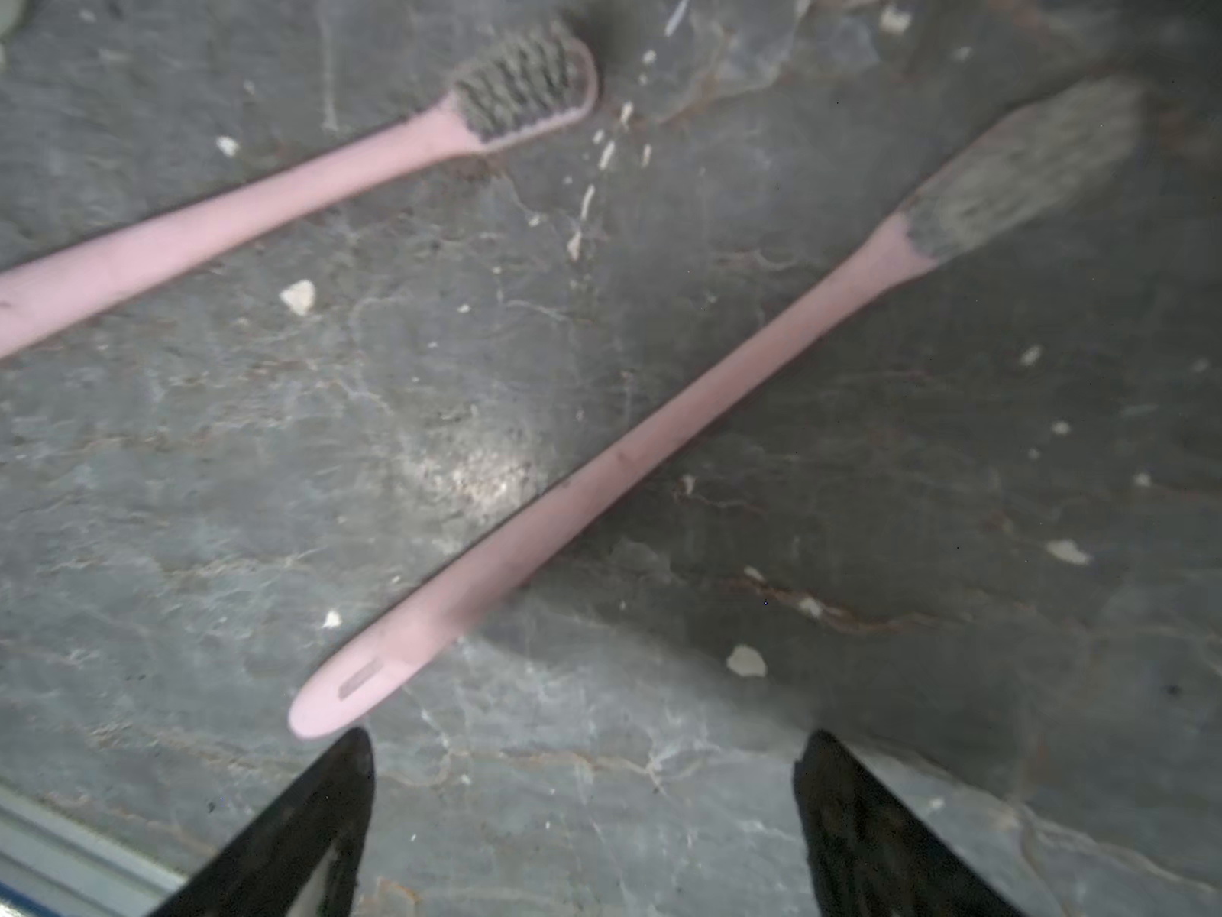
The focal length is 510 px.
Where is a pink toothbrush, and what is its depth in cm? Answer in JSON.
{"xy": [1061, 141], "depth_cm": 6.8}
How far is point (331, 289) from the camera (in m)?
0.100
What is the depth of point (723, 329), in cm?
8.5
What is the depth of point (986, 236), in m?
0.073
